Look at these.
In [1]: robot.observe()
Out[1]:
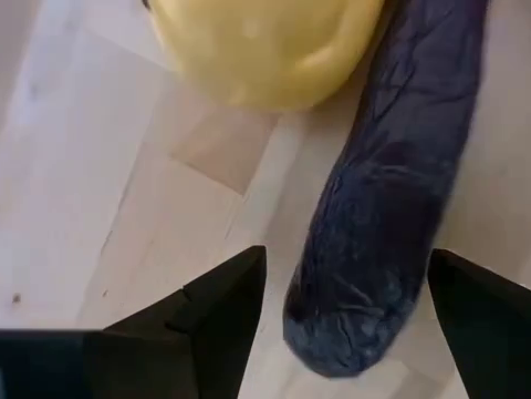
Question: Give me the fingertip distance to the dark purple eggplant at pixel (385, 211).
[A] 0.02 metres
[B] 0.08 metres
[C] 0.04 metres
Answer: [A]

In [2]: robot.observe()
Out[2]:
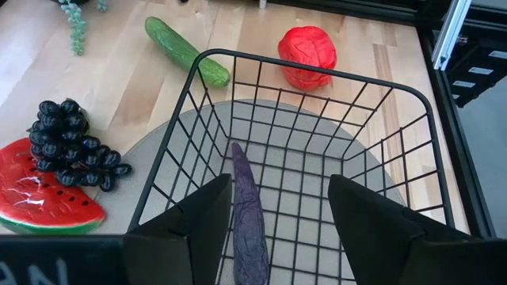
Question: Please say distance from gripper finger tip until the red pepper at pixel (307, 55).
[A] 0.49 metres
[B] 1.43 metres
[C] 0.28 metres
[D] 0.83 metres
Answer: [C]

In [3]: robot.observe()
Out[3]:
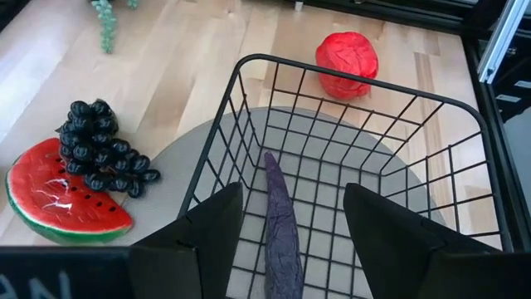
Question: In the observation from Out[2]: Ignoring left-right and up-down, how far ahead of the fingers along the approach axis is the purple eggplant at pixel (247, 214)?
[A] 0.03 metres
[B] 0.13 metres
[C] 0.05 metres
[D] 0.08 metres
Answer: [B]

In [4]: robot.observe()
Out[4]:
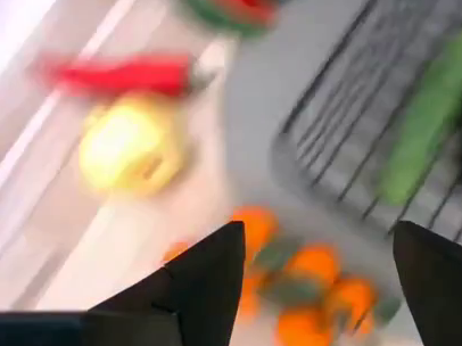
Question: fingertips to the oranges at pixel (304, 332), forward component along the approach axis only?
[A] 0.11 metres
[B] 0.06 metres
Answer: [A]

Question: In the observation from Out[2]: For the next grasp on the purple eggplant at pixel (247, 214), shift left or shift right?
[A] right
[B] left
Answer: [B]

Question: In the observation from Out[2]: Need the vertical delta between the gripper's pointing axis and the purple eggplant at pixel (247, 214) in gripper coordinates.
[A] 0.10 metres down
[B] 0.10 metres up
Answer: [A]

